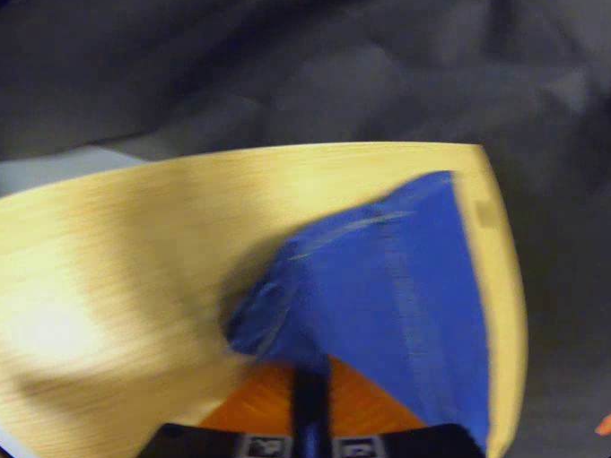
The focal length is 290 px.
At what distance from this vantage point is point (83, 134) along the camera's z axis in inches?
21.96

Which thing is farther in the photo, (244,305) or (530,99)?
(530,99)

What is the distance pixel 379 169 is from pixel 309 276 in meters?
0.15

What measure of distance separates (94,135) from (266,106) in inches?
19.17

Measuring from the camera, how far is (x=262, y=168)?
17.4 centimetres

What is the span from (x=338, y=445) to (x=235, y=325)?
9.3 cm

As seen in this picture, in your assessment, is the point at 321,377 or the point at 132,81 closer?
the point at 321,377

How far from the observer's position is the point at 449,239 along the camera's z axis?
0.30 m

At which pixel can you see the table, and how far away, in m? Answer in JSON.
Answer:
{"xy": [98, 268], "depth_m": 0.104}

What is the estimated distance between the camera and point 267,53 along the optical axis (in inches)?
20.48

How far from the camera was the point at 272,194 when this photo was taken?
0.17 m

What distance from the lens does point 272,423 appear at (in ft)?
0.24

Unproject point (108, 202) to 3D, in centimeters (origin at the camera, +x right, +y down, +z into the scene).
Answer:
(-9.3, -1.5, 11.2)

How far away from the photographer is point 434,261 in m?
0.26

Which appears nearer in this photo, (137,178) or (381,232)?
(137,178)

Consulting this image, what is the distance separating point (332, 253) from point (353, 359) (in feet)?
0.27

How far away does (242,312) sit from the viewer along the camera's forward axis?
0.468 feet

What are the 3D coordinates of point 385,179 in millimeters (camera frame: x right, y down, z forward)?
(75, -53, 258)
